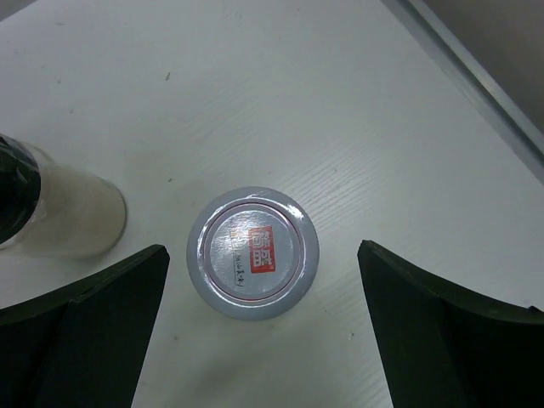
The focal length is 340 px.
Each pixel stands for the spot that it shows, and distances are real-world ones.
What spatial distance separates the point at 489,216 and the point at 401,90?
4.63 inches

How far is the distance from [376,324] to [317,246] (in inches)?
1.65

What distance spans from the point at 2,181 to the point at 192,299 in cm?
13.7

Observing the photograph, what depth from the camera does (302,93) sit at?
271 millimetres

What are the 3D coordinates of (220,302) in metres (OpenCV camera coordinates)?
(-0.023, 0.042, 0.147)

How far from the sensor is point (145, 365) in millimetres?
234

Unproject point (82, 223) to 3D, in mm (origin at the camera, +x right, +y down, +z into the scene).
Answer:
(-118, 10, 206)

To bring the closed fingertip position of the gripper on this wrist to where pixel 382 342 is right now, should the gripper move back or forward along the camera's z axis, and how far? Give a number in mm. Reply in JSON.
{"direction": "back", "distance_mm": 31}

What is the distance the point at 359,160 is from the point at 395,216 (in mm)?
51

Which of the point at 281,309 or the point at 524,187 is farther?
the point at 524,187

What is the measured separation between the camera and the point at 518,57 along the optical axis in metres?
0.266

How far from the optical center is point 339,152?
10.22 inches

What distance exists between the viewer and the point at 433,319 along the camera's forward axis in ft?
0.264

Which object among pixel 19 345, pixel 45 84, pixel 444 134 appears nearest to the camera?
pixel 19 345

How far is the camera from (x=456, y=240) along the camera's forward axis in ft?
0.795

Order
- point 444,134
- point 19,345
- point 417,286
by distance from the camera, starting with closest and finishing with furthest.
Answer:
point 19,345 < point 417,286 < point 444,134

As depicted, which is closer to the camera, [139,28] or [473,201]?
[473,201]

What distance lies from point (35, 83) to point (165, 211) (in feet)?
0.550

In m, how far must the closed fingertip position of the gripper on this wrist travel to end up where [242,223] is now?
0.015

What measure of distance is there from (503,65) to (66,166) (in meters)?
0.339

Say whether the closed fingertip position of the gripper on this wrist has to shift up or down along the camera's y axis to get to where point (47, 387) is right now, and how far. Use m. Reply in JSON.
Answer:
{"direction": "down", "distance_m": 0.019}

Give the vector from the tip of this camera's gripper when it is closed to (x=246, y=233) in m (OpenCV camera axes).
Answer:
(-0.007, -0.007, 0.002)

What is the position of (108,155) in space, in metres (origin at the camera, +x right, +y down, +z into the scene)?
(-0.133, -0.042, 0.267)

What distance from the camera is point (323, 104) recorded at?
0.268 metres

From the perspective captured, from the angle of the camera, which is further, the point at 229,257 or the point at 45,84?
the point at 45,84

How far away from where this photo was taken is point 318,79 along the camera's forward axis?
10.74 inches

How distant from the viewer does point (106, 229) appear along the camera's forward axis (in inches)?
9.14
